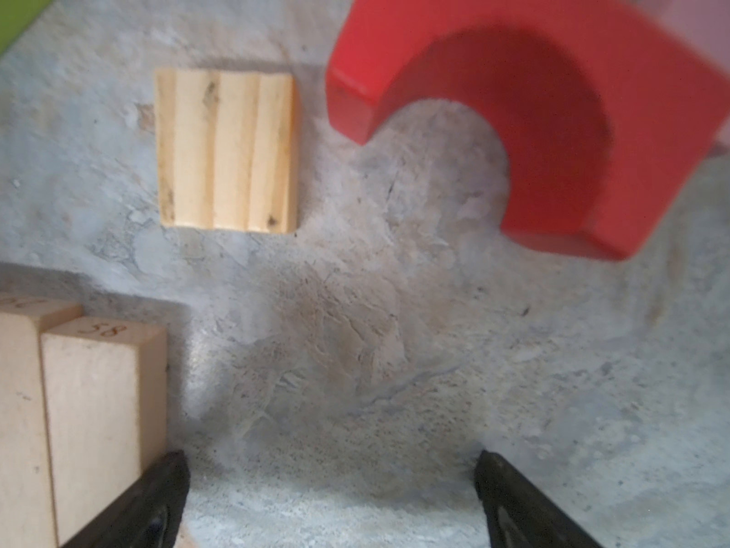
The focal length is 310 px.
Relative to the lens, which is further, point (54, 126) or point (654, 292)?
point (654, 292)

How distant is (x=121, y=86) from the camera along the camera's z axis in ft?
0.24

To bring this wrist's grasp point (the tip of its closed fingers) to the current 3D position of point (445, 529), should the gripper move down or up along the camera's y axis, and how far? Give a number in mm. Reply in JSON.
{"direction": "down", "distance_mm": 23}

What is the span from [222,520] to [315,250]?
0.09 m

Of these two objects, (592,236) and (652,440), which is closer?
(592,236)

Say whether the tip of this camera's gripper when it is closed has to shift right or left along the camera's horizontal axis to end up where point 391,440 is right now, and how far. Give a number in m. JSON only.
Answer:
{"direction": "right", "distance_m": 0.020}

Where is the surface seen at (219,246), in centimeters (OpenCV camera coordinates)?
(-4.0, -0.7, 8.1)

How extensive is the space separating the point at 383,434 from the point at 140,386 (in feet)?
0.23

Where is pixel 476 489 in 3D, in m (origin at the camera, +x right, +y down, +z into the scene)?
(0.033, 0.062, 0.094)

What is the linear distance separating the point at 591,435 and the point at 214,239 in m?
0.12

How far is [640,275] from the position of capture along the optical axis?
93 millimetres

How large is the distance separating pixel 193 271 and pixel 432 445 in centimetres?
8.7

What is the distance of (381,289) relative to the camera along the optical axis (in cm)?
8.7

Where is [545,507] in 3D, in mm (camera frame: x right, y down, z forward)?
(40, 48, 70)

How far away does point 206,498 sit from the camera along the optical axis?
0.300ft

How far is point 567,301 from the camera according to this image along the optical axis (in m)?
0.09

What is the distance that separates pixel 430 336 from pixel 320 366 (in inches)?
1.30

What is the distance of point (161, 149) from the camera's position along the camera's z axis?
0.06m

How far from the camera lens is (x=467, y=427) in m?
0.10

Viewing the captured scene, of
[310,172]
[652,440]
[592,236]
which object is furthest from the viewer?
[652,440]

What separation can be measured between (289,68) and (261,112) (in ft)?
0.07

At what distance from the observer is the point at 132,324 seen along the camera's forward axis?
7.9cm

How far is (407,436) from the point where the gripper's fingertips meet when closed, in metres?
0.03

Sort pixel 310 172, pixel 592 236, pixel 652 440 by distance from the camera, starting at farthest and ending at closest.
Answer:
pixel 652 440 → pixel 310 172 → pixel 592 236

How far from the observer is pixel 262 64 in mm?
76

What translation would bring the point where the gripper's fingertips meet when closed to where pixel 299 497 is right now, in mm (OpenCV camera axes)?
(-10, 12, 5)
